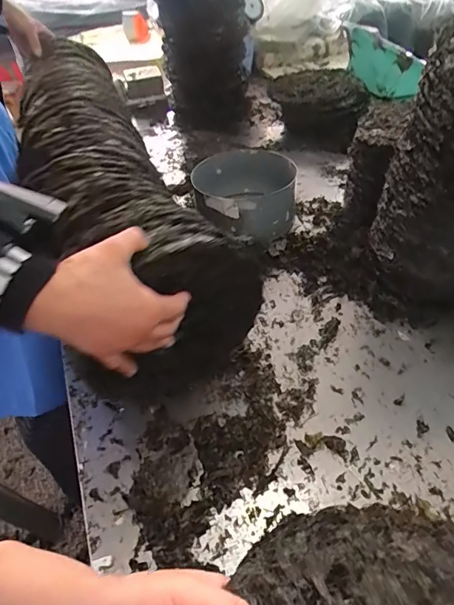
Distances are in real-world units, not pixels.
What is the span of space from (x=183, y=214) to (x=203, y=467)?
0.276 meters

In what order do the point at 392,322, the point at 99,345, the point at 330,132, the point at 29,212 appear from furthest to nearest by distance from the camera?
1. the point at 330,132
2. the point at 392,322
3. the point at 99,345
4. the point at 29,212

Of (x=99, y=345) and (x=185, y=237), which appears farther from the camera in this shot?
(x=185, y=237)

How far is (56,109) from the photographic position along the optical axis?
2.382 ft

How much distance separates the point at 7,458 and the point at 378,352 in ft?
3.906

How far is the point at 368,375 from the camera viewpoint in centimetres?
55.6

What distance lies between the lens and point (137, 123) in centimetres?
122.4

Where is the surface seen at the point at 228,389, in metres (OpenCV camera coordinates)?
(0.002, 0.109, 0.550)

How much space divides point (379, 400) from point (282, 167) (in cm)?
55.5

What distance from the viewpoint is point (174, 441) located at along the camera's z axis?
504 mm

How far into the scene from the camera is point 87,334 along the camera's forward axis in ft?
1.155

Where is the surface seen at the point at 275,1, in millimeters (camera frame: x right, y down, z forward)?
(151, -938, 1372)

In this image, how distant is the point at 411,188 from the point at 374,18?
5.020ft

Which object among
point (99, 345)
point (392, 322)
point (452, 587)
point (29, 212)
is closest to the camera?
point (452, 587)

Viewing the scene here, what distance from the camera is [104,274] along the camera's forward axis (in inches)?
13.24

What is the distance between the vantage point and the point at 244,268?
1.528 ft

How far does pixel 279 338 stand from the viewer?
0.610 metres

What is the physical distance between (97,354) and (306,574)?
229 mm

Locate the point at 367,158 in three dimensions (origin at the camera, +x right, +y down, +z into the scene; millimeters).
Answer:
(238, -243, 742)

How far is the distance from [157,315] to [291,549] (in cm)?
20.4

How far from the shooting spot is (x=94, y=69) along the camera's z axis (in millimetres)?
933

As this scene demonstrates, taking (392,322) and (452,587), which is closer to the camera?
(452,587)

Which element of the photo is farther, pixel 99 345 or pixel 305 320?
pixel 305 320
